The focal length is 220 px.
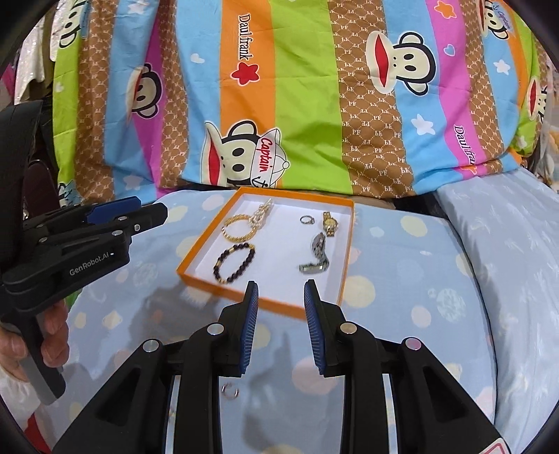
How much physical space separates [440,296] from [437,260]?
0.218 feet

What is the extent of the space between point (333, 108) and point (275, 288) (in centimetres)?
39.0

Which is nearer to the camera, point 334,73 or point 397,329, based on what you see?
point 397,329

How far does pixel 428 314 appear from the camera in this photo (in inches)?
8.28

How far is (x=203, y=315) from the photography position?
0.810 feet

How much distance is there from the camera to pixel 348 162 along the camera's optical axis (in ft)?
1.400

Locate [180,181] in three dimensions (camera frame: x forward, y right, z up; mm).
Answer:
(522, -267, 143)

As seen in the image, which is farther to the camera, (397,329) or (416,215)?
(416,215)

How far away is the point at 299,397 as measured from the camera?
0.169 m

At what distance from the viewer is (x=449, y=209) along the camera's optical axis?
0.313m

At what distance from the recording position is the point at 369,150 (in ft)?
1.388

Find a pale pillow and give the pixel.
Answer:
(517, 251)

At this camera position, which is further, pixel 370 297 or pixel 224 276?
pixel 224 276

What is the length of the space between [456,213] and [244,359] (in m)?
0.403

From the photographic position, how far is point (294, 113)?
1.402 ft

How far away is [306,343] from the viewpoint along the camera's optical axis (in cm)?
21.2

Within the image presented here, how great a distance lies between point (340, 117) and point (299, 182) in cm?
17.3

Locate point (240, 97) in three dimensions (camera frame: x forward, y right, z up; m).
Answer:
(0.427, -0.094, 0.322)
